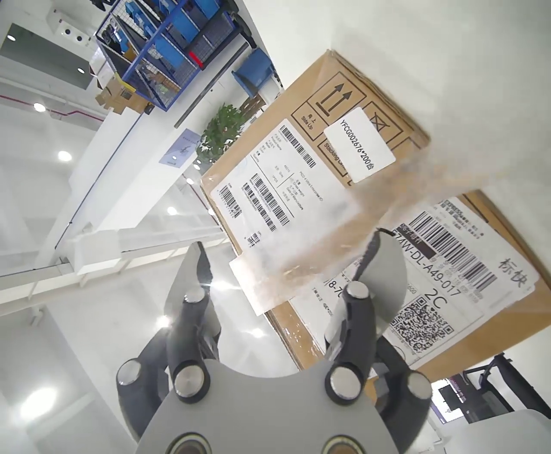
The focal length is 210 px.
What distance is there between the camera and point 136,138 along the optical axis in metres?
3.005

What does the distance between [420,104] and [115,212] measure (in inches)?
164.10

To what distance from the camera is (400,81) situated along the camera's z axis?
0.132m

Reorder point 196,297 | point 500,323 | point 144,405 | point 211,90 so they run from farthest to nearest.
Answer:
point 211,90 > point 500,323 > point 196,297 > point 144,405

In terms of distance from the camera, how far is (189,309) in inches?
3.42

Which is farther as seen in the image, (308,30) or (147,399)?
(308,30)

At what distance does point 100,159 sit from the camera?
316.5 centimetres

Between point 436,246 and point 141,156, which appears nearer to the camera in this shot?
point 436,246

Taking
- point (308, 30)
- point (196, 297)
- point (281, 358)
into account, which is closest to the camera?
point (196, 297)

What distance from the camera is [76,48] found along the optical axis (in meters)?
3.632

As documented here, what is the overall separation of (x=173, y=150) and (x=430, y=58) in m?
3.644

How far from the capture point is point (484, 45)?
71 mm

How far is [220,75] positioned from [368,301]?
3.464m

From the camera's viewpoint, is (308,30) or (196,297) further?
(308,30)

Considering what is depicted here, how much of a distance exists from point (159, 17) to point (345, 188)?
3.484m

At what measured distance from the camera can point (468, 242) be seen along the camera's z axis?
12.9 cm

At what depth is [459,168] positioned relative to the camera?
0.134 meters

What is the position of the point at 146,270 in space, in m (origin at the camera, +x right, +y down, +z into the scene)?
(-2.422, 0.787, 4.099)

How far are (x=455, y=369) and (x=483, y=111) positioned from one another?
0.490ft

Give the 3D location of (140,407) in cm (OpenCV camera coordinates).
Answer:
(-4.2, 5.6, 6.6)

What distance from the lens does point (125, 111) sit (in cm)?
288.7

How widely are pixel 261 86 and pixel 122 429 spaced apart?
4846 mm

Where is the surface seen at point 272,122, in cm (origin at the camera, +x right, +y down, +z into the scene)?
(0.1, -9.5, 18.6)
